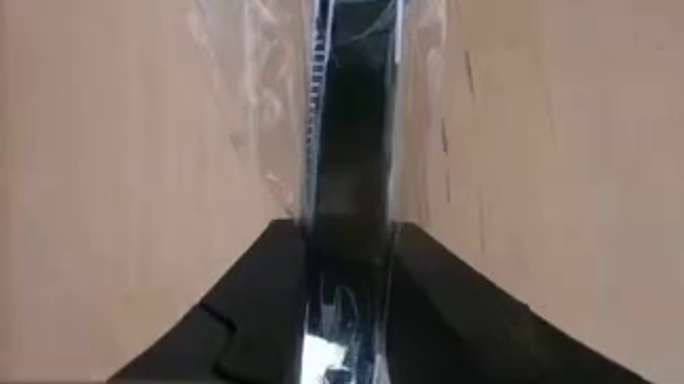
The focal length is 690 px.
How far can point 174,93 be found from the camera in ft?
0.689

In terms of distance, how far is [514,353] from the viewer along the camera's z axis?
68 mm

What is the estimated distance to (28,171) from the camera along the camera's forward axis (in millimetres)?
206

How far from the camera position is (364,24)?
0.097m

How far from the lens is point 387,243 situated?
3.90 inches

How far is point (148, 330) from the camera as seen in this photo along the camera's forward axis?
0.202m

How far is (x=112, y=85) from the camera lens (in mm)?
210

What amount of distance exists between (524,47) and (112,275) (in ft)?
0.470

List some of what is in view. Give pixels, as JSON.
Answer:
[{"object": "clear wrapper", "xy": [347, 87]}]

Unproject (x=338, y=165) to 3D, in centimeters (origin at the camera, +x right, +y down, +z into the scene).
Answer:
(-0.1, -0.4, 10.0)

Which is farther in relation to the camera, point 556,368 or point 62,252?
point 62,252

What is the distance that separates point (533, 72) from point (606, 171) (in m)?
0.037

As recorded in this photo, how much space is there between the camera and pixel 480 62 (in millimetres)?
214

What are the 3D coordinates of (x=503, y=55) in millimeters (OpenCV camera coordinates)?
(49, -42, 214)

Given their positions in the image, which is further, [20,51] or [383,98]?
[20,51]

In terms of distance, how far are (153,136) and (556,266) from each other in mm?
126

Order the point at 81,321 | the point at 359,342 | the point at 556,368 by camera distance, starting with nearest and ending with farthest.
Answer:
the point at 556,368
the point at 359,342
the point at 81,321
